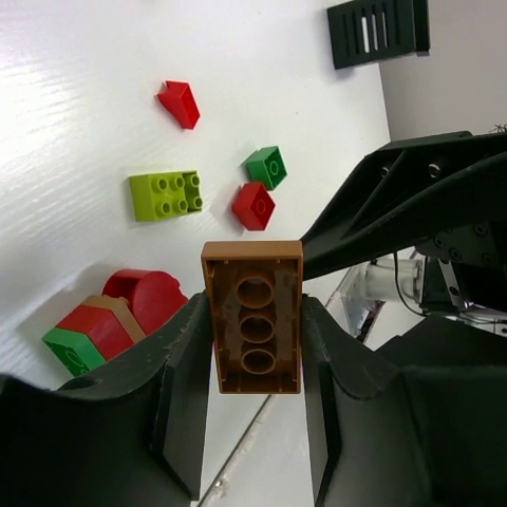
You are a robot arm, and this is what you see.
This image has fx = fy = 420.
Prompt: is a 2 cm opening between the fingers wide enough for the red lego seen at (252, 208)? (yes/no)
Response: no

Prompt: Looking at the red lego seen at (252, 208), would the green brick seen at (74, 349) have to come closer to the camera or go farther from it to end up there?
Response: farther

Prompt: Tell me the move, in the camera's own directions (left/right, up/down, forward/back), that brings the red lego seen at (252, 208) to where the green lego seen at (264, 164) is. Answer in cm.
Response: right 1.0 cm, up 4.2 cm, forward 1.0 cm

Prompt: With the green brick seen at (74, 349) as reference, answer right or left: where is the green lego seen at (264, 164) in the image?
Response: right

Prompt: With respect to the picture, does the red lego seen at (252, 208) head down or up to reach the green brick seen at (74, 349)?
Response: down

